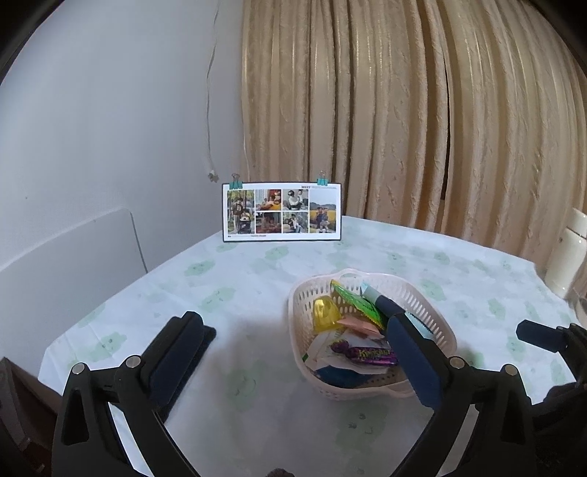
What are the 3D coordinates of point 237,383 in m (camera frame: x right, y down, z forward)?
(-0.063, 0.148, 0.211)

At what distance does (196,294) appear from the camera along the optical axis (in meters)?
0.347

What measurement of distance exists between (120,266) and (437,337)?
0.966 meters

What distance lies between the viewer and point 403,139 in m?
0.871

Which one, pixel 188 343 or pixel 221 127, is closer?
pixel 188 343

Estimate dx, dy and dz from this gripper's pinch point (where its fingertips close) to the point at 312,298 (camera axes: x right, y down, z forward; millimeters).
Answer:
(22, 26, 141)

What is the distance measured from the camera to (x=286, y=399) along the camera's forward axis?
0.196m

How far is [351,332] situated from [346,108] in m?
0.973

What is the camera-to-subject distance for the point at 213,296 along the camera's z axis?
0.349 meters

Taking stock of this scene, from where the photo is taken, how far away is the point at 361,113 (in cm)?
82.6

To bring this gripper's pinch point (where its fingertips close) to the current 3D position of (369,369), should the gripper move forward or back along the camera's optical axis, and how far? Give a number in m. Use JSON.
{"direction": "forward", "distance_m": 0.044}

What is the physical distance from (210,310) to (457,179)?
1.066 meters

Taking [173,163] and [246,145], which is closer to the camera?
[173,163]

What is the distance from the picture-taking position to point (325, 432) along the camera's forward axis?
6.34 inches

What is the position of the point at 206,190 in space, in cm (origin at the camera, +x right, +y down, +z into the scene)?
(-44.6, -29.3, 105.5)

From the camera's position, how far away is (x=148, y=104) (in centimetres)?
62.1

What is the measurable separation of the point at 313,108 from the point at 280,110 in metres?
0.223

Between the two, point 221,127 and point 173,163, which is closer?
point 173,163

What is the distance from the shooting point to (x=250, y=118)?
1083mm

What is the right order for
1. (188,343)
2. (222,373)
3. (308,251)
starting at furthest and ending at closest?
1. (308,251)
2. (222,373)
3. (188,343)

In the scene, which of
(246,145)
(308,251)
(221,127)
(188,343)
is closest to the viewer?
(188,343)

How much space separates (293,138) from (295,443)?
1.123m

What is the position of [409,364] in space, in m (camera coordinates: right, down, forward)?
(0.049, 0.049, 0.077)

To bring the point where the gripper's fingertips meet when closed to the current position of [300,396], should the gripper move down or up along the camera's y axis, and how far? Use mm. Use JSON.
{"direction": "down", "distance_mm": 121}

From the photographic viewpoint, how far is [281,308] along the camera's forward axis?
0.332 meters

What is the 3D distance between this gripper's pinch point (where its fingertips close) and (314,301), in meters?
0.141

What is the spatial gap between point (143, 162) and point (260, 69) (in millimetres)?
794
